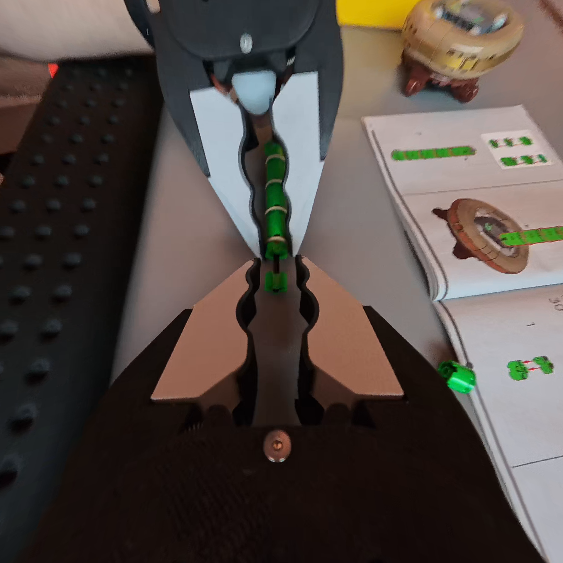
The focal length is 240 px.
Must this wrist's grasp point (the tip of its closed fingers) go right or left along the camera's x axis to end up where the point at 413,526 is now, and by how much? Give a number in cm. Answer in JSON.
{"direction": "right", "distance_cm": 2.4}

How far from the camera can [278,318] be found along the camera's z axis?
0.532 ft

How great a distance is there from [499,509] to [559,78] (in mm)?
455

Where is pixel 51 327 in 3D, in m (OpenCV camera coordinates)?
(-0.131, 0.026, 0.135)

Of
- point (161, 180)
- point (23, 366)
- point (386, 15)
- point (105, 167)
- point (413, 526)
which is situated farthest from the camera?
point (386, 15)

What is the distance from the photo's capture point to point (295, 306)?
16.6 centimetres

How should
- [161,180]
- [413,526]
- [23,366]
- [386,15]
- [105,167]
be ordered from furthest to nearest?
[386,15]
[161,180]
[105,167]
[23,366]
[413,526]

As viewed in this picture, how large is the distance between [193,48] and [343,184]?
0.137 m

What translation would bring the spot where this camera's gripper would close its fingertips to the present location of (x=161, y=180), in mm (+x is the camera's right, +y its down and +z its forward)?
(-101, -73, 49)

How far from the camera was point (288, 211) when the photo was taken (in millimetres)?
154

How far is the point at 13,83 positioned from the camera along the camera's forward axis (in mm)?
1286

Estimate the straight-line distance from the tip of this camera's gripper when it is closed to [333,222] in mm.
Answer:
69

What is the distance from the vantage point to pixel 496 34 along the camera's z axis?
7.96 inches

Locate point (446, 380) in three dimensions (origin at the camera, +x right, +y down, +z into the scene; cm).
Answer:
(10.2, 6.1, 14.5)

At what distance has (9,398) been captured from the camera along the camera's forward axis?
0.121 m

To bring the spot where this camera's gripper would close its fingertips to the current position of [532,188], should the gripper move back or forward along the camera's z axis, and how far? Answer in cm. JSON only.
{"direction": "forward", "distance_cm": 5.5}

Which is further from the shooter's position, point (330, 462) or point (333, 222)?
point (333, 222)

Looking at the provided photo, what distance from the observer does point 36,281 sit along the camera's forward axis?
0.144 m

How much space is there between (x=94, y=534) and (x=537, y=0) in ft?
2.201

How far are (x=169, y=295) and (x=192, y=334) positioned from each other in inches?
3.74

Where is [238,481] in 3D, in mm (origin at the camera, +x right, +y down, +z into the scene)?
(-8, 38, 45)

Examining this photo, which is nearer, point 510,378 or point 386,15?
point 510,378

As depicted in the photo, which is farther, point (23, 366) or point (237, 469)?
point (23, 366)

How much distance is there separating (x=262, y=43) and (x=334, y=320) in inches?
5.23

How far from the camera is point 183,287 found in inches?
6.61

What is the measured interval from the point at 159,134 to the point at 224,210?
10.9 centimetres

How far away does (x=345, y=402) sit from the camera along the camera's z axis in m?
0.064
